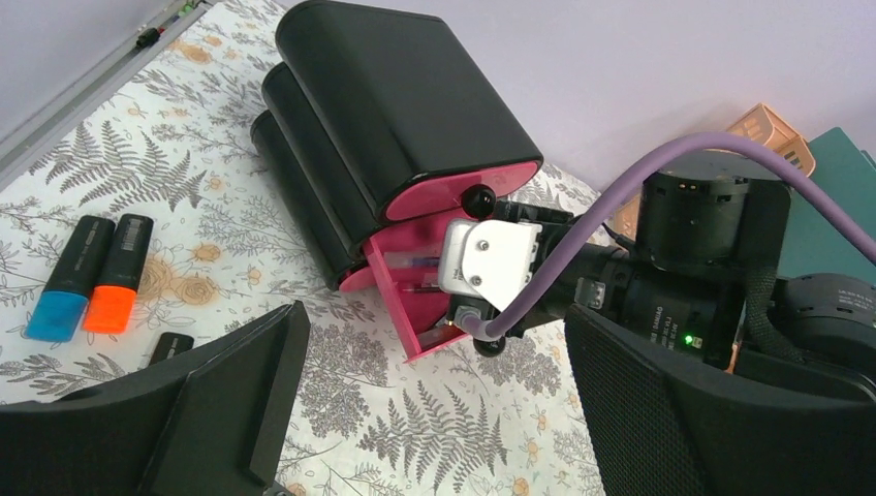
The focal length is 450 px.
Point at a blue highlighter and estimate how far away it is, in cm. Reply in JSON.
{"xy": [62, 304], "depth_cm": 31.3}
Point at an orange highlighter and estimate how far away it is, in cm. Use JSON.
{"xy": [107, 315], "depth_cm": 32.5}
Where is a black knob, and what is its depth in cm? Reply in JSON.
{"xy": [478, 196], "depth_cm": 37.6}
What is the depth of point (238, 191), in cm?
45.0
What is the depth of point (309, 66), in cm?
35.5
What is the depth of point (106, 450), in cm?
6.0
